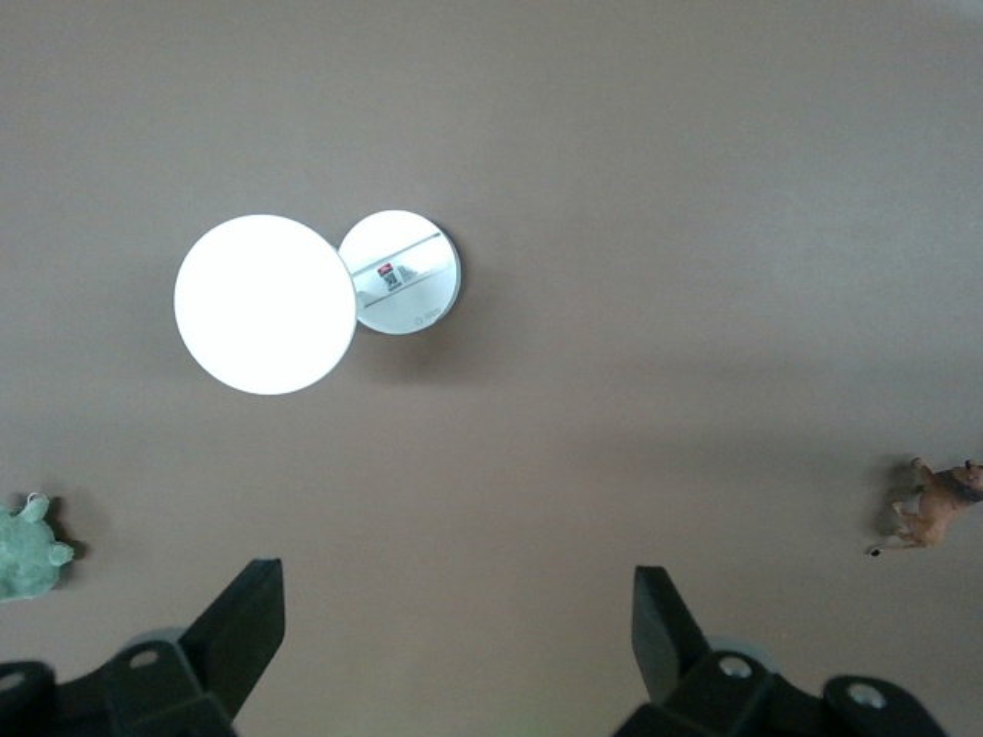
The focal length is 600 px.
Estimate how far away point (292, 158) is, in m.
0.59
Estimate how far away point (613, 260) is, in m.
0.59
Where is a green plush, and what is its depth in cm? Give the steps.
Position in the image: (33, 559)
Opposite edges: (36, 495), (36, 596)
Size in pixels = 596 - 495 = 101 px
Actual size ≈ 11.3 cm
Distance = focal length · actual size / size in pixels = 600 · 11.3 / 101 = 67.1 cm
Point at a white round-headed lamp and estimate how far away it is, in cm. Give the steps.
Position in the image: (264, 290)
Opposite edges: (174, 304), (355, 304)
Size in pixels = 355 - 174 = 181 px
Actual size ≈ 11.6 cm
Distance = focal length · actual size / size in pixels = 600 · 11.6 / 181 = 38.5 cm
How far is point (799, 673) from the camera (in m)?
0.64
